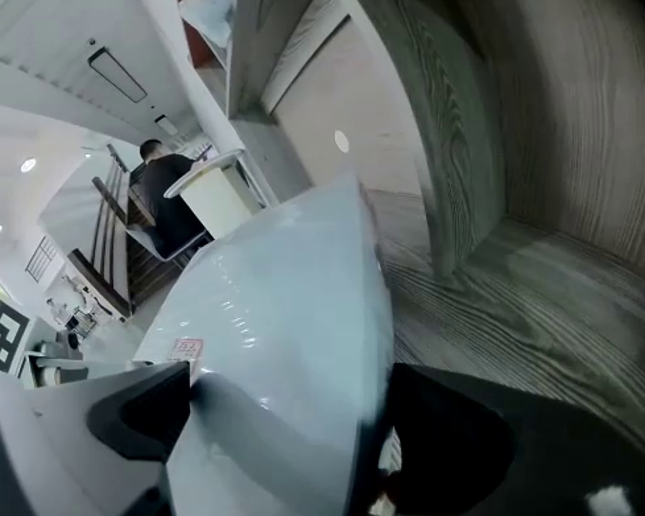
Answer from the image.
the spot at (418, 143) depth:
4.4 inches
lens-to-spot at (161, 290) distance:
88.9 inches
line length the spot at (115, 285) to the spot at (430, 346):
149.3 inches
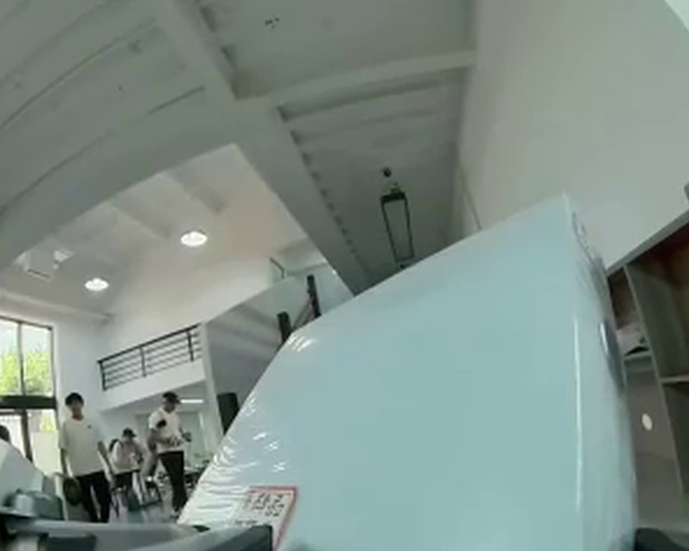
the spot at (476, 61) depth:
68.4 inches
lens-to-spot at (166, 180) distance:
226.4 inches
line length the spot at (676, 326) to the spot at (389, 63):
69.0 inches
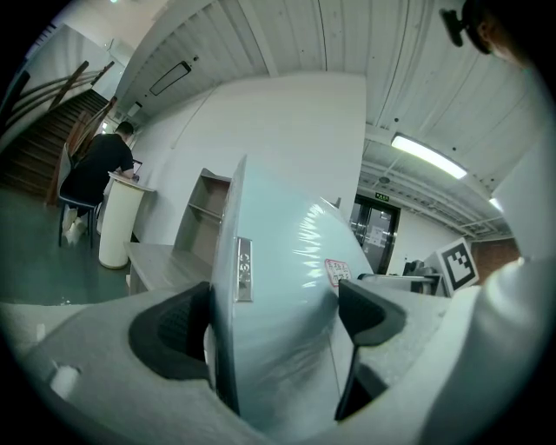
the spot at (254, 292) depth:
2.7 inches
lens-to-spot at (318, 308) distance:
3.4 inches
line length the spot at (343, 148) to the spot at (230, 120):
41.2 inches
